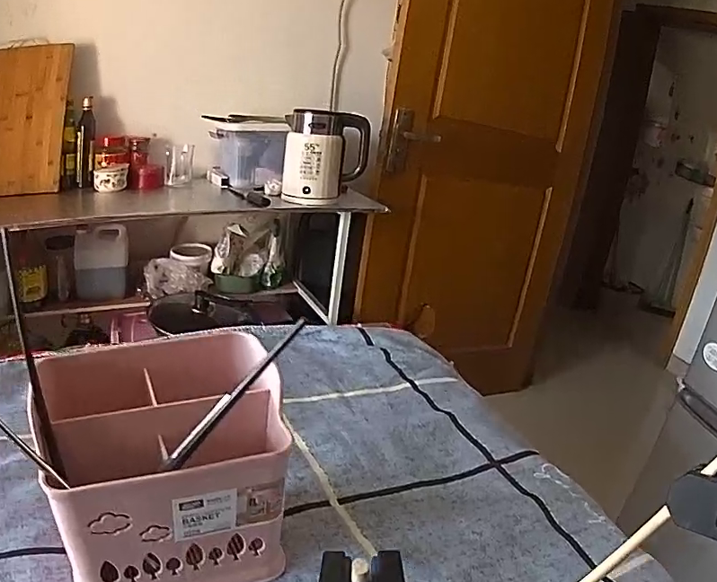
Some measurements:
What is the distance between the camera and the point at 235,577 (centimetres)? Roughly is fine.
Close to 32 centimetres.
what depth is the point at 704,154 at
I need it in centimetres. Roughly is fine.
I'd say 337 centimetres.
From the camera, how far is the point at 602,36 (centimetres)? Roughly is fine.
165 centimetres, roughly.
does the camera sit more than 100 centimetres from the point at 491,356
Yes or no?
yes
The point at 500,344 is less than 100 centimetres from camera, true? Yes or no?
no
